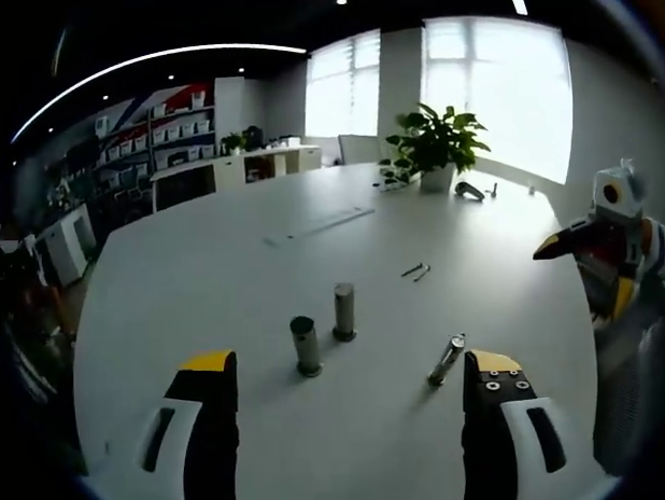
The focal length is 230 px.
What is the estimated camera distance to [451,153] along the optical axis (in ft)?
2.198

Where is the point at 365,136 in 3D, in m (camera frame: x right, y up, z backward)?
(0.255, 0.921, -1.668)

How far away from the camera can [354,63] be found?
266.4 cm

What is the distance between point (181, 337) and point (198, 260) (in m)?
0.189

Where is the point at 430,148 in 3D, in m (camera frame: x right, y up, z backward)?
(0.356, 0.378, -0.722)

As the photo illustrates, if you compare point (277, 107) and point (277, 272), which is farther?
point (277, 107)

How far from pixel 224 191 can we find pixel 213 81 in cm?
508.3

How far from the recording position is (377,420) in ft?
0.490

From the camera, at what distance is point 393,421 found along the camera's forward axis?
0.481ft

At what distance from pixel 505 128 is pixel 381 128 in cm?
161.2

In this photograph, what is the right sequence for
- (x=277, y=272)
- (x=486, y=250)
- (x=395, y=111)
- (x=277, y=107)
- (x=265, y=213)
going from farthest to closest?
(x=277, y=107) > (x=395, y=111) > (x=265, y=213) > (x=486, y=250) > (x=277, y=272)

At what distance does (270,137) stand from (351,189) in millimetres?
5145

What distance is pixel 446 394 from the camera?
0.531ft

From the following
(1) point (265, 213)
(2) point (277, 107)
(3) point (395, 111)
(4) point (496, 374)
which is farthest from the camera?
(2) point (277, 107)

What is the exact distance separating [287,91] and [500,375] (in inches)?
210.97

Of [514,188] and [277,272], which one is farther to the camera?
[514,188]

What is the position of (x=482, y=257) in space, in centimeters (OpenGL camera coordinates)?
(29.2, -1.2, -37.4)

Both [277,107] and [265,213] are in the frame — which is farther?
[277,107]

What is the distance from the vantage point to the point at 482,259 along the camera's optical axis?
1.211 ft

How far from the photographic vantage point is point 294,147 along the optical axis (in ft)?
10.688

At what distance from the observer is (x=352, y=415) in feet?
0.511

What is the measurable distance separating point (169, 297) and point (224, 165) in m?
2.625

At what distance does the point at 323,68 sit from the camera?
3.143 m
